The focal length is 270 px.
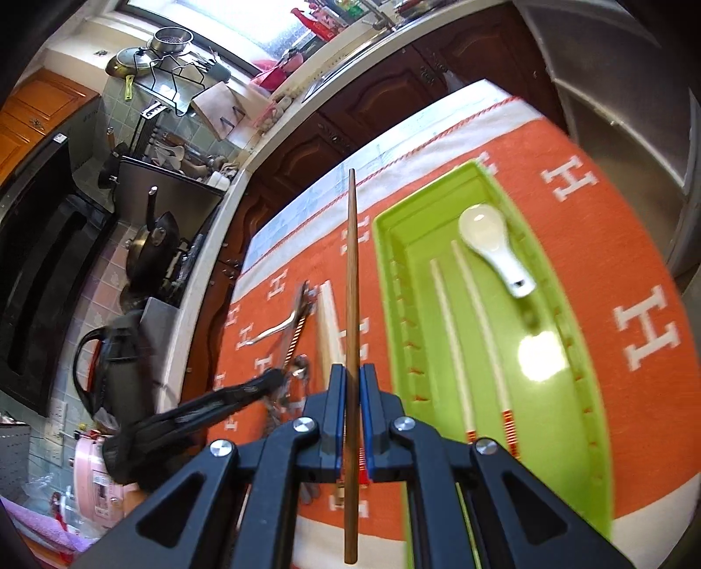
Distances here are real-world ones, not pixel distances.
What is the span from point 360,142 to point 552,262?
0.80m

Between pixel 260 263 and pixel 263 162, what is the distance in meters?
0.52

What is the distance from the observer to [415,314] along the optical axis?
0.22 metres

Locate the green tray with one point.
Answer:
[565, 437]

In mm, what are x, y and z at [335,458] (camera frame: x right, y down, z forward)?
(-5, 46, 69)

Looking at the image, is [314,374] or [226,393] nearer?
[226,393]

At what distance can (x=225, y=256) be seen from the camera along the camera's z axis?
0.70 metres

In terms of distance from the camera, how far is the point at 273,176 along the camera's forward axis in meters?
0.89

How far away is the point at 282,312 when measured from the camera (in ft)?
1.30

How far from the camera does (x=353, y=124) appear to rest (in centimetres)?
71.5

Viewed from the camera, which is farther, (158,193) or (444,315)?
(158,193)

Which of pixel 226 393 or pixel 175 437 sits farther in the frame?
pixel 226 393

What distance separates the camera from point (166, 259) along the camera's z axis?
0.71 m

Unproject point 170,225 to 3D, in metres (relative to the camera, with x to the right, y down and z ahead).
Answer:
(-0.595, -0.251, 0.710)

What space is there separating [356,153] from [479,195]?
0.34 metres

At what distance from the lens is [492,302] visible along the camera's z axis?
7.25 inches

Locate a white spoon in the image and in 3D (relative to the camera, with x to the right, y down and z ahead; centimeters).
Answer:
(495,249), at (11.2, -4.0, 18.4)

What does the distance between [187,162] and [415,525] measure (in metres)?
1.30

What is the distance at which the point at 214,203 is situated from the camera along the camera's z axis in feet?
2.88

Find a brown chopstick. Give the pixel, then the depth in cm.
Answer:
(352, 306), 13.9 cm
